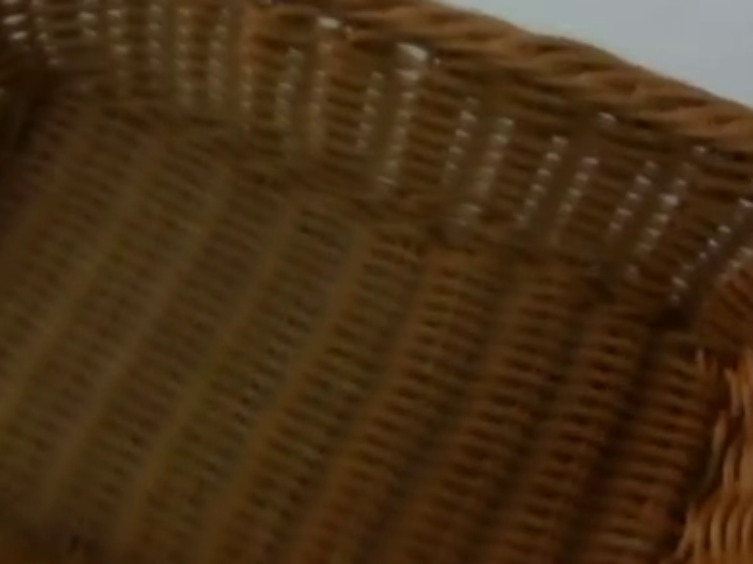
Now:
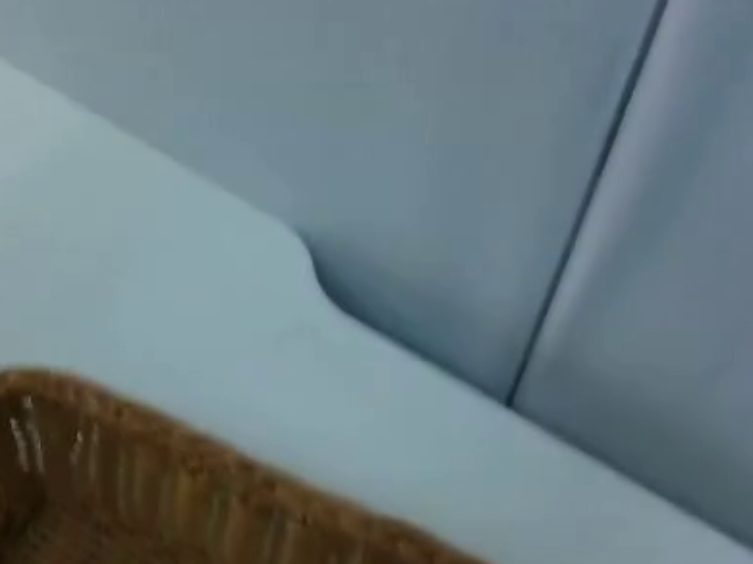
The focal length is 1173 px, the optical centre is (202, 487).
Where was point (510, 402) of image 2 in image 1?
out of view
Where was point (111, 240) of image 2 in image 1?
out of view
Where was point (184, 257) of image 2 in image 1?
out of view
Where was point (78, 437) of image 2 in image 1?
out of view
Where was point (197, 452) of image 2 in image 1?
out of view
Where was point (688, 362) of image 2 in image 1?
out of view
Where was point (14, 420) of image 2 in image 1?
out of view
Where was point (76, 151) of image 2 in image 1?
out of view
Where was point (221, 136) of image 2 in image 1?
out of view
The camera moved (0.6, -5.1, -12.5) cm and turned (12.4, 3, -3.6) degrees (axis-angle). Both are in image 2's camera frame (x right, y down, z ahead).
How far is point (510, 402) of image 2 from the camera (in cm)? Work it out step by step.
Same point in image 1: out of view, so can't triangulate
Depth ≈ 58.4 cm
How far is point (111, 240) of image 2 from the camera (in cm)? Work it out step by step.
Same point in image 1: out of view, so can't triangulate
Depth ≈ 59.0 cm
